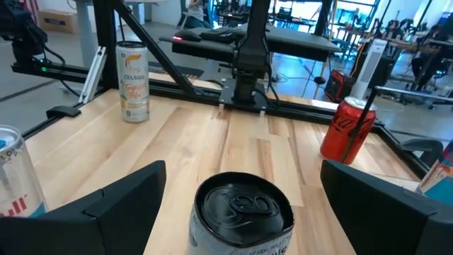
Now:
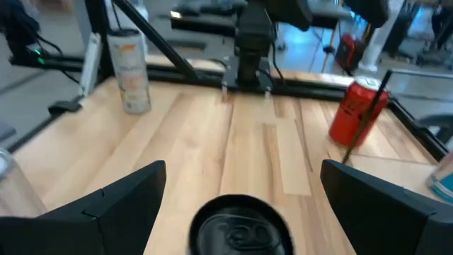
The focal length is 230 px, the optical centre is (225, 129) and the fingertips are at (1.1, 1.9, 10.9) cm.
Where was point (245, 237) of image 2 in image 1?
[247, 204]
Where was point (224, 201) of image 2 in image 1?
[226, 177]
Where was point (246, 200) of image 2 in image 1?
[247, 177]
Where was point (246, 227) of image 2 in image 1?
[248, 197]
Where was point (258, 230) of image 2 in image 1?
[259, 200]
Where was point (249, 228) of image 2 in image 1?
[251, 198]
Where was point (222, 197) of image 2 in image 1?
[224, 174]
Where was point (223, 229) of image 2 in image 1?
[226, 197]
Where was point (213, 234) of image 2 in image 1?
[217, 201]
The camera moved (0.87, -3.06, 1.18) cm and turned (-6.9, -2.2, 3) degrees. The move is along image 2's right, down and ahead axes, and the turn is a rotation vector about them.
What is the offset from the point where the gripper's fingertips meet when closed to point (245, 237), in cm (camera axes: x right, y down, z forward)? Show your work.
In image 1: (247, 204)
Lens distortion: small
Corrected for the turn = (247, 204) rotated by (6.9, 2.2, -3) degrees = (258, 173)
Disparity in y = 173 − 237 = -64 px
Pixels from centre = 173 − 129 = 44 px
Depth = (focal length × move down − pixels from centre × move ahead) ÷ disparity = (230 × (-3.06) − 44 × 1.18) ÷ (-64) = (-703.8 − 51.92) ÷ (-64) = -755.72 ÷ (-64) = 11.8 cm
Right of the camera = (x − centre x) × depth ÷ focal length = (245 − 225) × 11.8 ÷ 230 = 1.0 cm
Down from the camera = (y − centre y) × depth ÷ focal length = (237 − 129) × 11.8 ÷ 230 = 5.5 cm
From the fingertips = (right, down, depth) − fingertips = (1.0, 5.5, 11.8) − (1.1, 1.9, 10.9) = (-0.1, 3.6, 0.9) cm
Between the fingers? no
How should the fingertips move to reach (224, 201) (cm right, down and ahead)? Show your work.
In image 1: (226, 177)
Lens distortion: small
Corrected for the turn = (226, 177) rotated by (6.9, 2.2, -3) degrees = (237, 148)
Disparity in y = 148 − 201 = -53 px
Pixels from centre = 148 − 129 = 19 px
Depth = (focal length × move down − pixels from centre × move ahead) ÷ disparity = (230 × (-3.06) − 19 × 1.18) ÷ (-53) = (-703.8 − 22.42) ÷ (-53) = -726.22 ÷ (-53) = 13.7 cm
Right of the camera = (x − centre x) × depth ÷ focal length = (224 − 225) × 13.7 ÷ 230 = -0.1 cm
Down from the camera = (y − centre y) × depth ÷ focal length = (201 − 129) × 13.7 ÷ 230 = 4.3 cm
From the fingertips = (right, down, depth) − fingertips = (-0.1, 4.3, 13.7) − (1.1, 1.9, 10.9) = (-1.2, 2.4, 2.8) cm
Between the fingers? no
